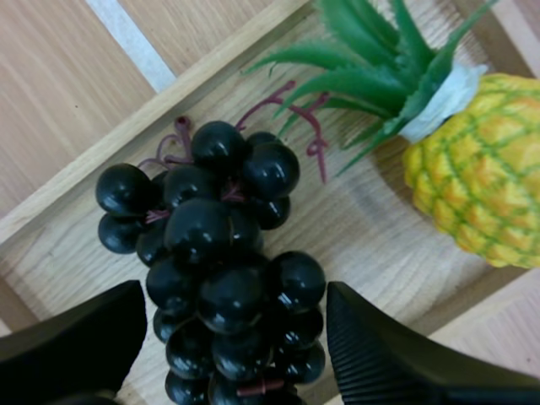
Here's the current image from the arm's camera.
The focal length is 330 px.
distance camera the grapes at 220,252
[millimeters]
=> Approx. 98 millimetres
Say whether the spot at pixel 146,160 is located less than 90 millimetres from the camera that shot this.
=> No
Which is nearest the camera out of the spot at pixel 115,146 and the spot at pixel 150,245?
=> The spot at pixel 150,245
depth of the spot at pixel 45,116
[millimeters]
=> Approx. 160 millimetres
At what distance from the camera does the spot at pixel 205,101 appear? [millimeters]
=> Approx. 147 millimetres
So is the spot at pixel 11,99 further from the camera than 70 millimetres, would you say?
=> Yes
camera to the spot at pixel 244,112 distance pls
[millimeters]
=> Approx. 148 millimetres
